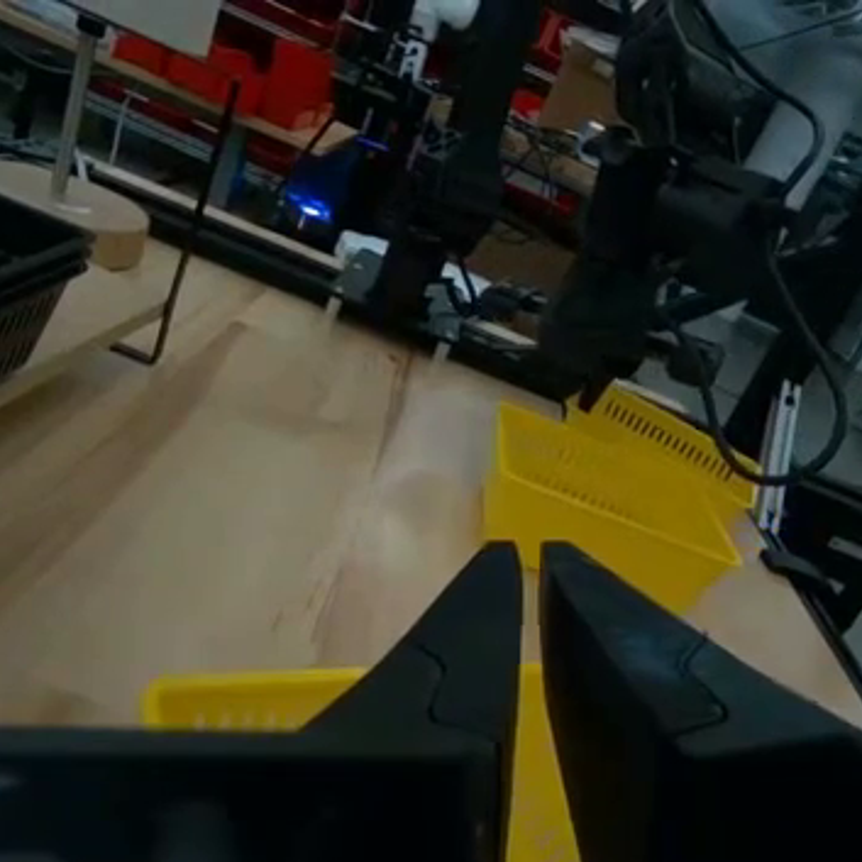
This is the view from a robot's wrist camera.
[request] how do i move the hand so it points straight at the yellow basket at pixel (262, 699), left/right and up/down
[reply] 7.1cm left and 9.3cm down.
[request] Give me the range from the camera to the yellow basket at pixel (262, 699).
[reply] About 23.1cm.
